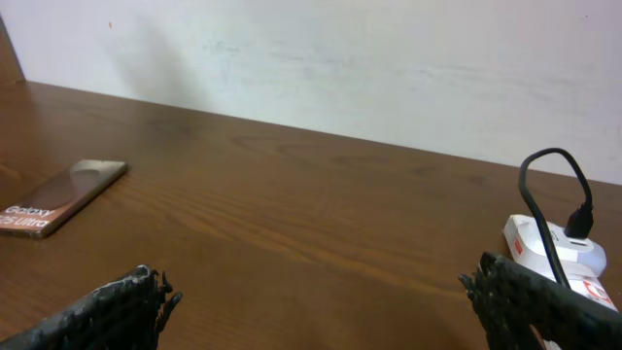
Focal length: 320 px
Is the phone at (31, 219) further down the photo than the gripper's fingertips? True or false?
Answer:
False.
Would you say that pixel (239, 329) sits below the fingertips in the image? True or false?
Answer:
True.
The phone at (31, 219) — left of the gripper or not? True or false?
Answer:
True
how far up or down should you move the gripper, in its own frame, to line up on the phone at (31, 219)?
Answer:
Shift 12.1 cm down.
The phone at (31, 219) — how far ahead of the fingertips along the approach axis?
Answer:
About 22.3 cm, forward only.
